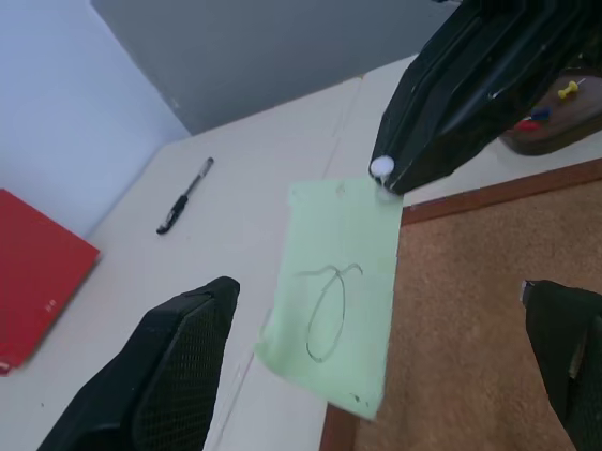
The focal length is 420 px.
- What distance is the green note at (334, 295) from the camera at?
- 13.7 cm.
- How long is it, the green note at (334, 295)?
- 6.9 cm.
